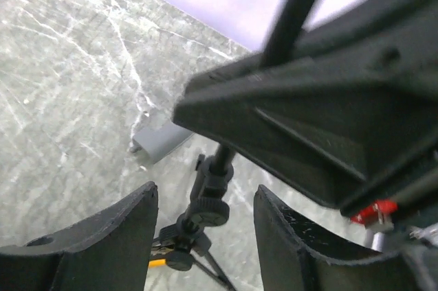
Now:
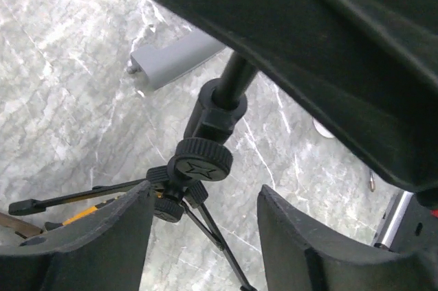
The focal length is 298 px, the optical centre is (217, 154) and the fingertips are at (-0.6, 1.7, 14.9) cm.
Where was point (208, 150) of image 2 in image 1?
[211, 205]
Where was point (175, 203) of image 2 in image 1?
[185, 253]
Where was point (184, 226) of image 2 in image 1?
[194, 278]
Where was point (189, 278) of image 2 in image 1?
out of view
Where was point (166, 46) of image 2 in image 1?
[160, 126]
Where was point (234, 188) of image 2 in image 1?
[232, 238]
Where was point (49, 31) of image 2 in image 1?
[63, 127]
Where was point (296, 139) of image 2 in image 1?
[277, 189]
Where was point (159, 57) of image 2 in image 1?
[157, 136]
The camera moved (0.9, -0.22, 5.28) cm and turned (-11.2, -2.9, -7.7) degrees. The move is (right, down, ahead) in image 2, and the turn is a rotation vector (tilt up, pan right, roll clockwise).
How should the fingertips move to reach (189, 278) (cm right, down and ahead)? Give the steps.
Same point in image 1: out of view, so can't triangulate
Depth by eye ≈ 25.5 cm
Right of the camera = (x − centre x) × depth / focal length = (189 − 217) × 25.5 / 298 = -2.4 cm
Down from the camera = (y − centre y) × depth / focal length = (278 − 154) × 25.5 / 298 = 10.6 cm
From the fingertips = (right, down, depth) − fingertips = (-2.4, 10.6, 25.5) − (-0.6, 1.7, 14.9) = (-1.8, 8.9, 10.6) cm
Would closing now pinch that exact spot? no
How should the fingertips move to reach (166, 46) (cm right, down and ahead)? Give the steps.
Same point in image 1: (160, 126)
Lens distortion: small
With the camera's turn undone = (160, 126) rotated by (11.2, 2.9, 7.7) degrees = (182, 59)
Parallax in x = 182 − 166 = 16 px
Pixels from centre = 182 − 217 = -35 px
Depth = (focal length × move right − pixels from centre × move ahead) / parallax = (298 × 0.9 − (-35) × 5.28) / 16 = (268.2 − (-184.8)) / 16 = 453 / 16 = 28.3 cm
Right of the camera = (x − centre x) × depth / focal length = (166 − 217) × 28.3 / 298 = -4.8 cm
Down from the camera = (y − centre y) × depth / focal length = (46 − 154) × 28.3 / 298 = -10.3 cm
From the fingertips = (right, down, depth) − fingertips = (-4.8, -10.3, 28.3) − (-0.6, 1.7, 14.9) = (-4.2, -12.0, 13.4) cm
Would closing now pinch that exact spot? no
